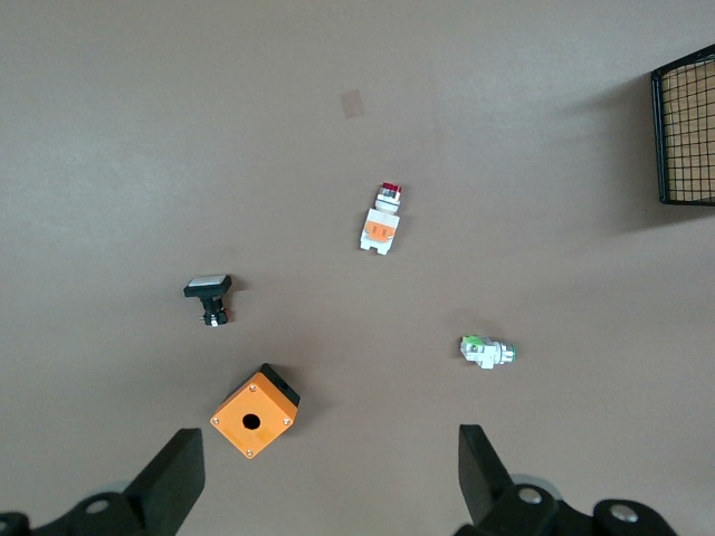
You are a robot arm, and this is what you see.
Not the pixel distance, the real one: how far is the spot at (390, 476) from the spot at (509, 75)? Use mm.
540

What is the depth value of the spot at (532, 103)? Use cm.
51

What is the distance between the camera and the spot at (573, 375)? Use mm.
569

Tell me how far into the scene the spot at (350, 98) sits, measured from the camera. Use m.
0.51

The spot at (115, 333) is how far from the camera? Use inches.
22

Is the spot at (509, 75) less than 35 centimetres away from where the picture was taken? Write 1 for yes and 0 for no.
0

